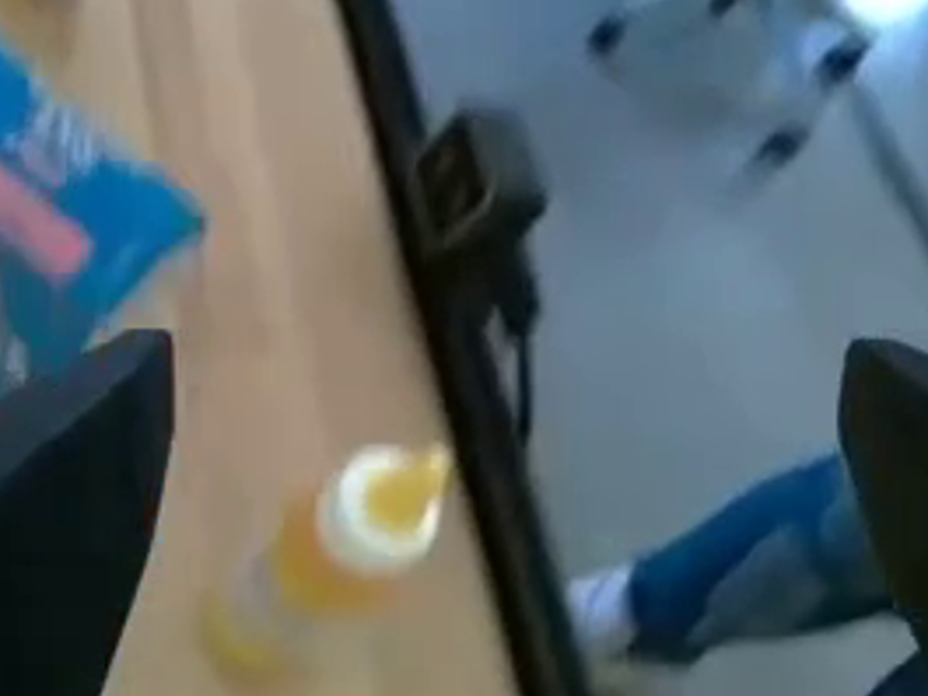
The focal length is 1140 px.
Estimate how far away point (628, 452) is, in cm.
152.4
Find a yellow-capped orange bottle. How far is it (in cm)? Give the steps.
Location: (355, 540)
Edges: (289, 513), (381, 604)
Size in pixels = sqrt((381 - 289)^2 + (604 - 513)^2) = 129 px
Physical size: about 3.1 cm
Distance = focal length * physical size / size in pixels = 1140 * 3.1 / 129 = 27.4 cm
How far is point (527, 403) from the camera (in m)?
0.414
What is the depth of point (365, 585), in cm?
27.2
